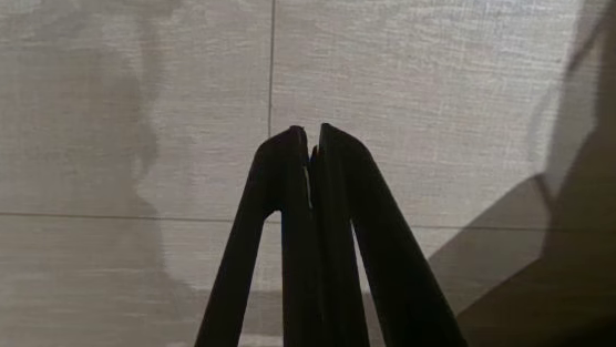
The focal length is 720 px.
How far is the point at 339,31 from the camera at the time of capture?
0.424 metres

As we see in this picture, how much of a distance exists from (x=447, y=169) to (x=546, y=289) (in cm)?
11.7

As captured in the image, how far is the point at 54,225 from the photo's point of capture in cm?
46.6

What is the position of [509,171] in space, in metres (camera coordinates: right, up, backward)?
(0.126, 0.002, -0.466)

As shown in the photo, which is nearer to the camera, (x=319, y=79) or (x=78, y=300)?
(x=319, y=79)

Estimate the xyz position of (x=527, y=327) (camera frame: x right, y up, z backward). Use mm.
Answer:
(151, -106, -513)

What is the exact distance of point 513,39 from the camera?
0.432 metres

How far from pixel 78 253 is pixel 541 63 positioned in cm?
31.6

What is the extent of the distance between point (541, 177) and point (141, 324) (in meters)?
0.284

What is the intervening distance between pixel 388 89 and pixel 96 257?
22.0cm

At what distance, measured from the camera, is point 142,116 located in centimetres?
43.8

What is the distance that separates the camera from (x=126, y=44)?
42.0 centimetres

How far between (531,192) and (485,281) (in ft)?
0.226

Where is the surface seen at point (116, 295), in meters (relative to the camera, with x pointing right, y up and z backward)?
(-0.131, -0.084, -0.489)

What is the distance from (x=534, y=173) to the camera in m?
0.467

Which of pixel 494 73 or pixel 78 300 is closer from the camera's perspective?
pixel 494 73

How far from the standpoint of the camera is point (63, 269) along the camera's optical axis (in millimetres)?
479

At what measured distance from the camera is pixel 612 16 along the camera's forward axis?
43.0 cm

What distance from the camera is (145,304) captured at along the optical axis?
493 mm

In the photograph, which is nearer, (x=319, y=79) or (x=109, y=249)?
(x=319, y=79)

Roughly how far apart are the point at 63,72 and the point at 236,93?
105 mm
